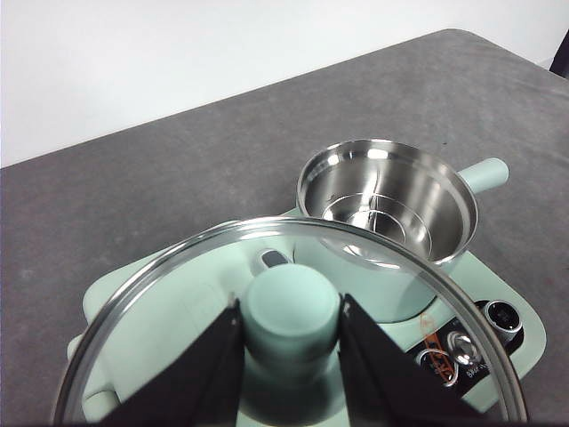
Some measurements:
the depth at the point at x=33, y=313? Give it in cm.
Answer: Around 41.9 cm.
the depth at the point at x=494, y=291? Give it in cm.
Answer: Around 40.0 cm.
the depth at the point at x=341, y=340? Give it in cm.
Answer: Around 10.4 cm.
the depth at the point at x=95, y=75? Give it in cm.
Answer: Around 55.7 cm.
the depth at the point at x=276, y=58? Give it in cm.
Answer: Around 71.2 cm.
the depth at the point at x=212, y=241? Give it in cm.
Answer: Around 19.1 cm.
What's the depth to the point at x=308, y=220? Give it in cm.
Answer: Around 20.5 cm.
